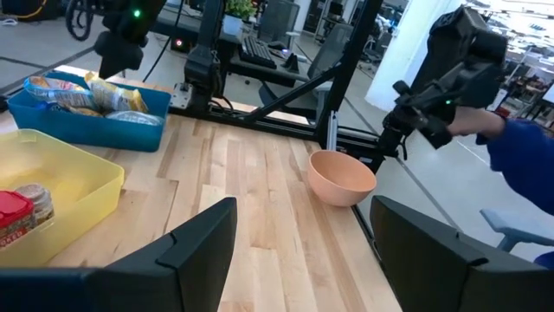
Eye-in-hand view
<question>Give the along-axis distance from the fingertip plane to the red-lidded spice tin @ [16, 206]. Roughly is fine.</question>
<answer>About 16 cm along the axis.</answer>
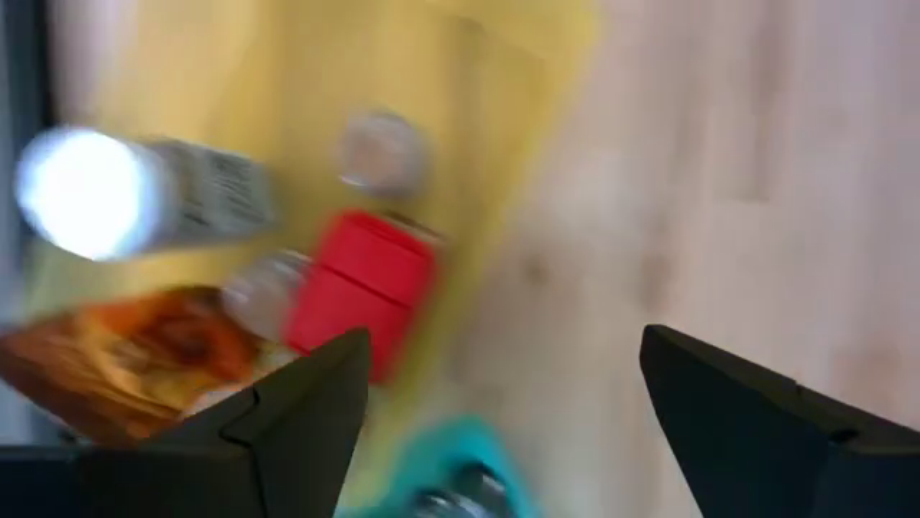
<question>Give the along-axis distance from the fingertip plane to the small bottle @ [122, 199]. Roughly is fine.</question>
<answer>About 6 cm along the axis.</answer>
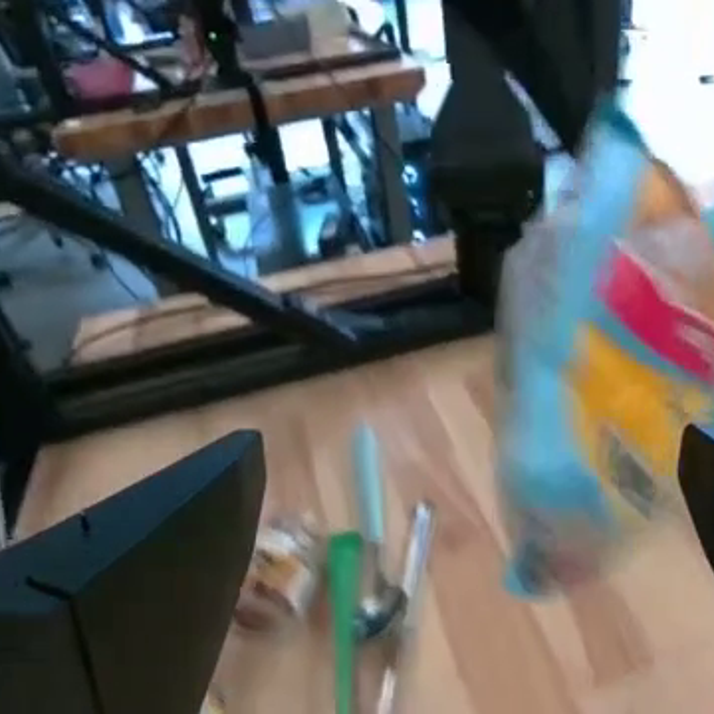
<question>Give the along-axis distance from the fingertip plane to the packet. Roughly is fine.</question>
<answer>About 5 cm along the axis.</answer>
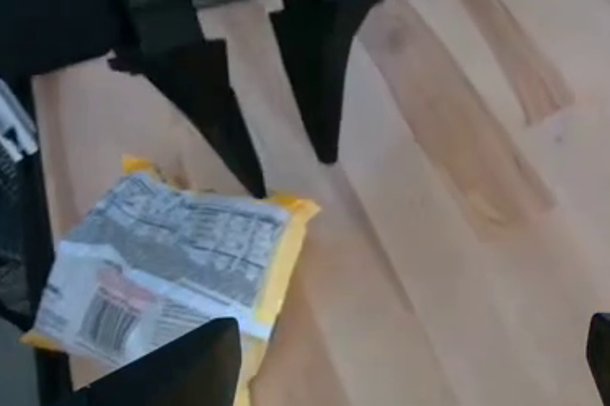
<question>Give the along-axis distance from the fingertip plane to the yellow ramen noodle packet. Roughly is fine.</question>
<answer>About 14 cm along the axis.</answer>
